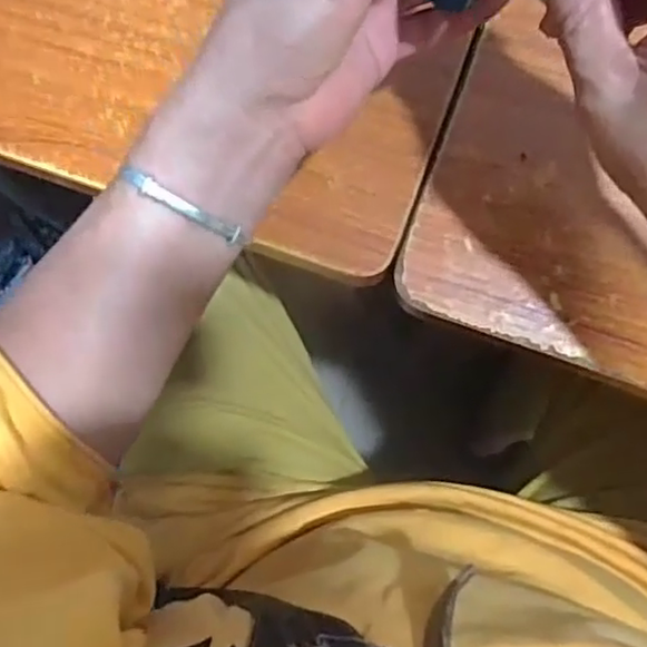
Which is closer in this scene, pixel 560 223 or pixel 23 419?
pixel 23 419

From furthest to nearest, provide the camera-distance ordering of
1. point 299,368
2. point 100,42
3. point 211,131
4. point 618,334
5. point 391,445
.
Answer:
point 391,445, point 299,368, point 100,42, point 618,334, point 211,131

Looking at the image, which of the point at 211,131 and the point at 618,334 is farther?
the point at 618,334

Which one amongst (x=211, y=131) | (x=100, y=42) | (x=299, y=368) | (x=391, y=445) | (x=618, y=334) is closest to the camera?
(x=211, y=131)

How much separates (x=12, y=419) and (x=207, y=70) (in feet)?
0.516

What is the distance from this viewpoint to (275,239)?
0.379 meters

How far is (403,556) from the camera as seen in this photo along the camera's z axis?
338 mm

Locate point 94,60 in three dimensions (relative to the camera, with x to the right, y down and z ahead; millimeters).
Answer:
(-132, -150, 405)

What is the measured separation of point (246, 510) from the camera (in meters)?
0.443

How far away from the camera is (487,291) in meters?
0.373

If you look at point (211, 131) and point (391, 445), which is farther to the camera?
point (391, 445)

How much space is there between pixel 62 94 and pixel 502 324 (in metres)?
0.277

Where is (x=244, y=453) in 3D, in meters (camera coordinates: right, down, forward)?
(-0.052, 0.085, 0.458)

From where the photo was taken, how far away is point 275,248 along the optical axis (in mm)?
378

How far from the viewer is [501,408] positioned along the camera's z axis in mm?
826

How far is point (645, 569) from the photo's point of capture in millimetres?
412

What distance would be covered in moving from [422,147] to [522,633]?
0.239 meters

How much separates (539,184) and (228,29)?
189 mm

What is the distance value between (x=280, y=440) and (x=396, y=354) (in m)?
0.430

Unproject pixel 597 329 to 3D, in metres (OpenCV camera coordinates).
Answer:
(0.138, 0.003, 0.367)

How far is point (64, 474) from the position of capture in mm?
292

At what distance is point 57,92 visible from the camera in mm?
405

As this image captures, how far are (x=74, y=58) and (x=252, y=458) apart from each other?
26.4cm
